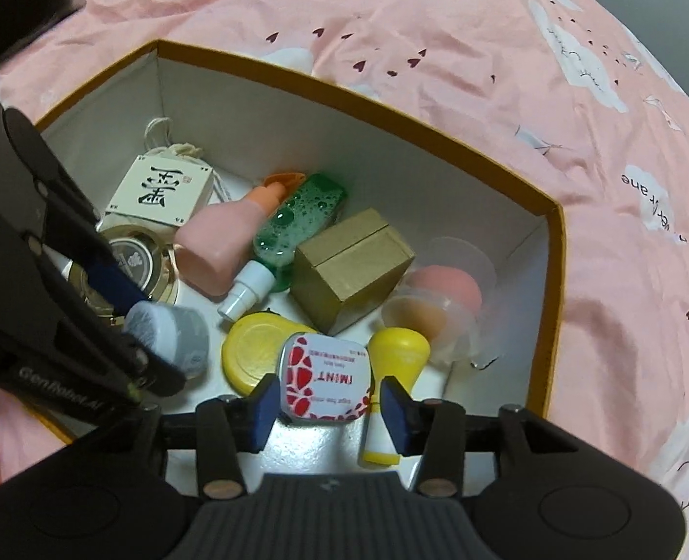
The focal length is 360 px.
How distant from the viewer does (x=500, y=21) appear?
0.378 meters

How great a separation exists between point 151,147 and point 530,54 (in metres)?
0.474

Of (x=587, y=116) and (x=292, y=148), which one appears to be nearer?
(x=292, y=148)

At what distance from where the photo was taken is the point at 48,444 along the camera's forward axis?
0.159 metres

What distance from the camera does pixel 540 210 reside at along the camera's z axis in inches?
7.78

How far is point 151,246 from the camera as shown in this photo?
0.715 feet

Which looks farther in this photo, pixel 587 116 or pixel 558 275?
pixel 587 116

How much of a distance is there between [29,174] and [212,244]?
0.393ft

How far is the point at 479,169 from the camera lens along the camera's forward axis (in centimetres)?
19.8

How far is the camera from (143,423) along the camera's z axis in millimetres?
73

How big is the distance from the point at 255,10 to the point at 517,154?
0.303 m

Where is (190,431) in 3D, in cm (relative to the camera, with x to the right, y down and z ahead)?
(-3.8, 3.7, 8.0)

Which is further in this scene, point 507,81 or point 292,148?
point 507,81

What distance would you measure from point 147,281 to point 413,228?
0.590 ft

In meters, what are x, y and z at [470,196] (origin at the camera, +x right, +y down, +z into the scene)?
(0.078, -0.052, 0.214)

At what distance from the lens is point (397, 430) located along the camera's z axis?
9.8 centimetres

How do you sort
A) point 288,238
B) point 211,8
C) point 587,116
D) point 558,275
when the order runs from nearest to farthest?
point 558,275 → point 288,238 → point 211,8 → point 587,116

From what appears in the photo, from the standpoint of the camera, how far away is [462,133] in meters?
0.274

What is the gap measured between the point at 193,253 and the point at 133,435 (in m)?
0.153

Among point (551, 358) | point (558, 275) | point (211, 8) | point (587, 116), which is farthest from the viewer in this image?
point (587, 116)

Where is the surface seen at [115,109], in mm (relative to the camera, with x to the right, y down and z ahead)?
(-159, -122, 199)

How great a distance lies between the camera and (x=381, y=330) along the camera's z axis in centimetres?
22.5
